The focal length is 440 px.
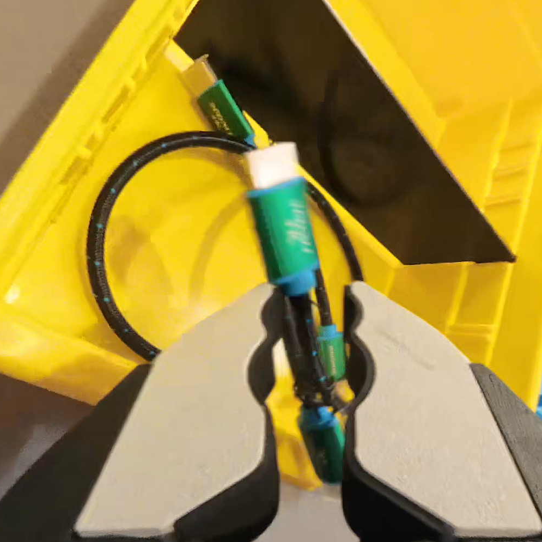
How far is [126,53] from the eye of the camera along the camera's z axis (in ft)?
0.323

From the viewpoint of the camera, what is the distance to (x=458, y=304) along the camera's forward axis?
0.245 m

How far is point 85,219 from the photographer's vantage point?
0.186 m

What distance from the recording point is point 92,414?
0.084 m

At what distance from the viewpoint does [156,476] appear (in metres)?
0.070

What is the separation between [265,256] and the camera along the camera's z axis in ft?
0.417

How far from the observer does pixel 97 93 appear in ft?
0.309

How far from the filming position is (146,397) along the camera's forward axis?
0.087 m
